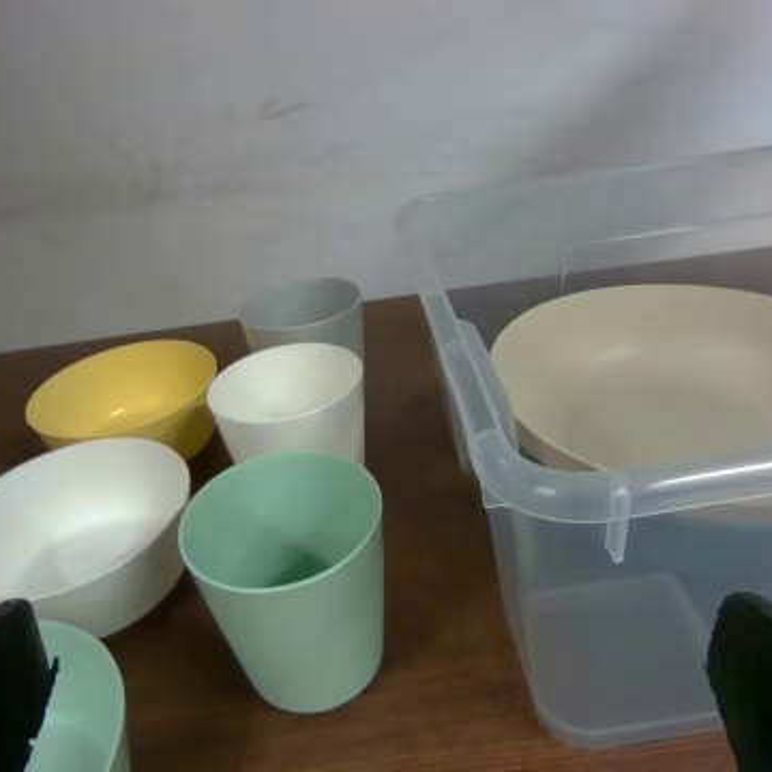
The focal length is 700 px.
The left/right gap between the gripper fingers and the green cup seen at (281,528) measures 1.7 inches left.
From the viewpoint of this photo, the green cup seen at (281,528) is 11.6 inches away.
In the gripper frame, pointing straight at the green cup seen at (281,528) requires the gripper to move down.
